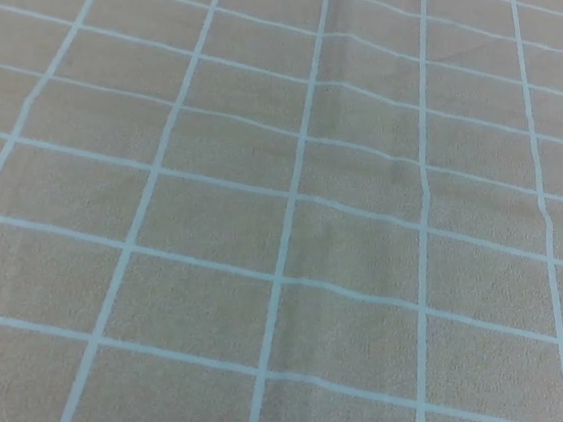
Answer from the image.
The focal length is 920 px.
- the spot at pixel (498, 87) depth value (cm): 42
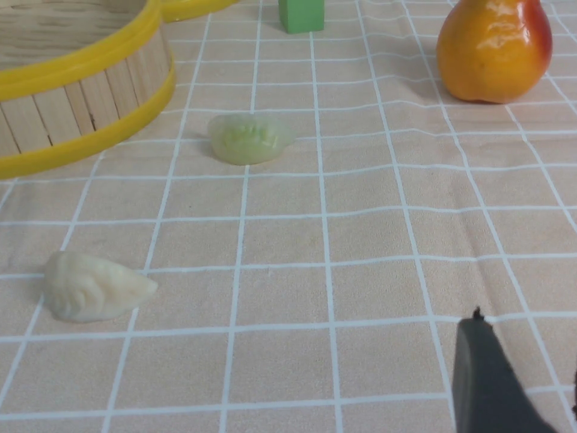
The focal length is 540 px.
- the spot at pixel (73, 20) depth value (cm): 46
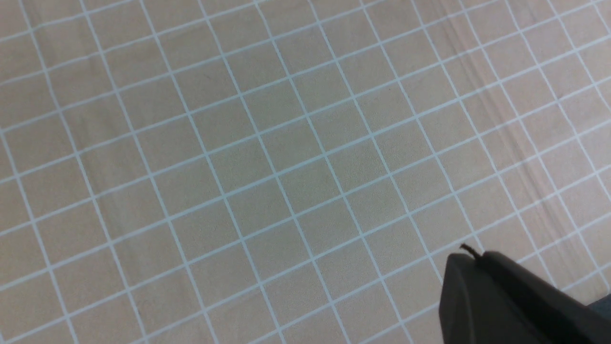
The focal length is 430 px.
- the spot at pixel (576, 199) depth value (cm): 42
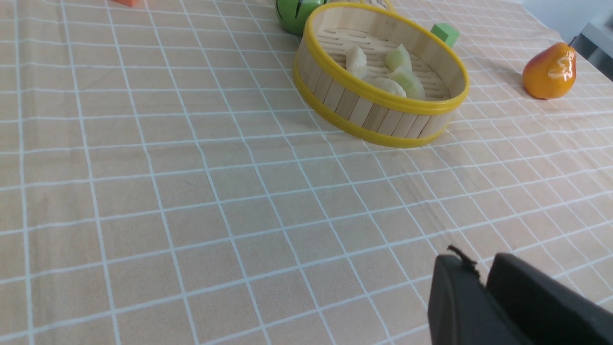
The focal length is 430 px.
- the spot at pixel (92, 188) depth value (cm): 36
